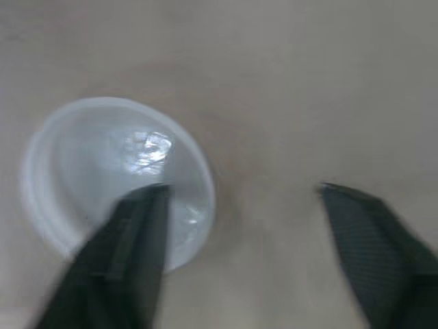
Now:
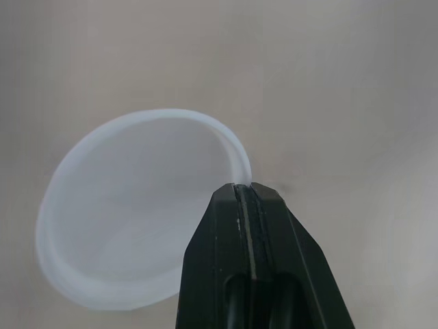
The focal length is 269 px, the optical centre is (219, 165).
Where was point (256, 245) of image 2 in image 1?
on the gripper
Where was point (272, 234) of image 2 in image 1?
on the gripper
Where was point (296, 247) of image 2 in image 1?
on the gripper
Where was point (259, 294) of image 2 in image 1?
moved
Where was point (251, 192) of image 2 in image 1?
on the gripper
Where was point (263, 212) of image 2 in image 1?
on the gripper
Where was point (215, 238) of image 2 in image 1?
on the gripper
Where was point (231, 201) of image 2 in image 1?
on the gripper
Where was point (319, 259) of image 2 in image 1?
on the gripper
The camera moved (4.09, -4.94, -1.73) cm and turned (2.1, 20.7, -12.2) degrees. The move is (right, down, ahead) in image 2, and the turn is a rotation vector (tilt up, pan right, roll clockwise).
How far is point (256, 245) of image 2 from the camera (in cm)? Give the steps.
Same point in image 1: it moves with the camera, so can't triangulate
Depth by eye ~ 6.2 cm
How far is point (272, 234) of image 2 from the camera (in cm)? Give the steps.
Same point in image 1: it moves with the camera, so can't triangulate
Depth by eye ~ 6.3 cm
